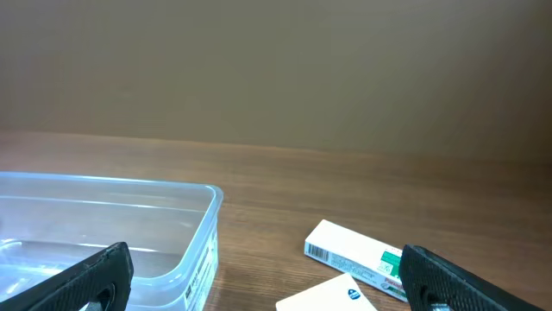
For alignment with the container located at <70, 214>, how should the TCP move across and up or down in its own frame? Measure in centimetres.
left by 24.4 centimetres, then down by 13.1 centimetres
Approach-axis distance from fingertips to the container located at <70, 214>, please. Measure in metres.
0.197 metres
